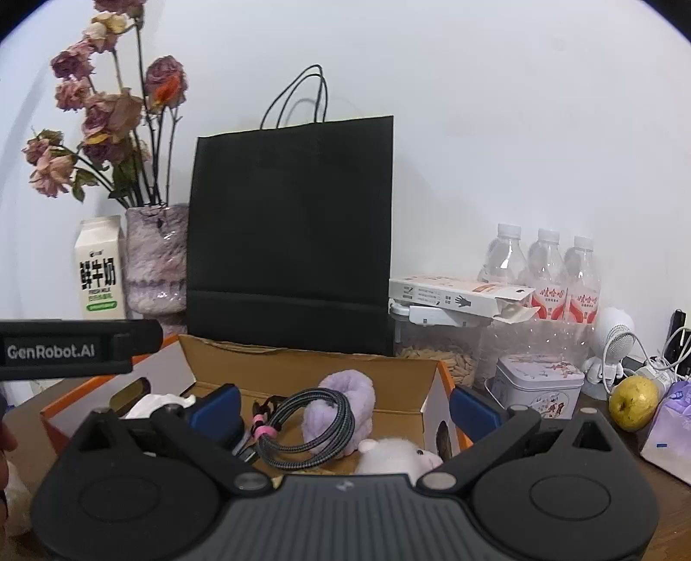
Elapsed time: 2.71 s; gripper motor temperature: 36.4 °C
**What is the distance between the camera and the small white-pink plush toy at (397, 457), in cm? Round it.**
Roughly 21 cm

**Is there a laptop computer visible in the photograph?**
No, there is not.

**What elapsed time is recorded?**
The recorded elapsed time is 2.71 s.

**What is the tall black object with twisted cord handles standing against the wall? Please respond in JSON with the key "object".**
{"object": "paper shopping bag"}

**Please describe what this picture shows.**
A black gripper faces an open cardboard box holding a coiled cable and soft items, with a vase of flowers, a large black paper bag, plastic bottles and other household items arranged against a white wall.

